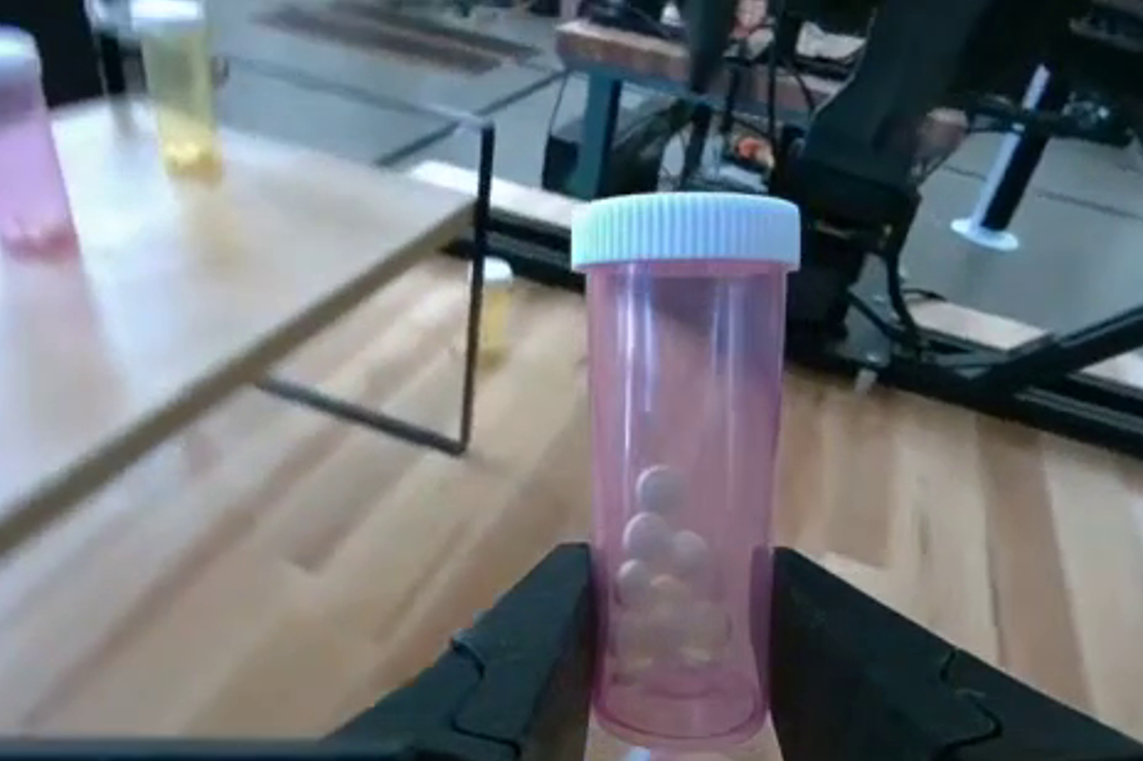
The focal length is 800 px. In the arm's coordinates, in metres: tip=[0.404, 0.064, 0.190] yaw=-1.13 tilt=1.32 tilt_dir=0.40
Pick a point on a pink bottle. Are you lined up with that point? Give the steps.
Pink bottle: at (683, 466)
Spot straight below the gripper: (690, 586)
Error right in the picture ~ -0.006 m
Error up in the picture ~ -0.005 m, ignoring height (the point only appears above the landing spot because of the viewpoint)
Picture right, in the arm's axes = (cos(yaw), sin(yaw)) = (cos(-1.13), sin(-1.13)) = (0.427, -0.904)
Picture up, in the arm's axes = (-sin(yaw), cos(yaw)) = (0.904, 0.427)
Move = error right * picture right + error up * picture up = -0.006 * (0.427, -0.904) + (-0.005) * (0.904, 0.427) = (-0.007, 0.003) m
Target = tip + move = (0.404, 0.064) + (-0.007, 0.003) = (0.397, 0.067) m
Distance to move = sqrt((-0.007)**2 + 0.003**2) = 0.008 m
Lined up (within 0.02 m)? 0.008 < 0.02, so yes
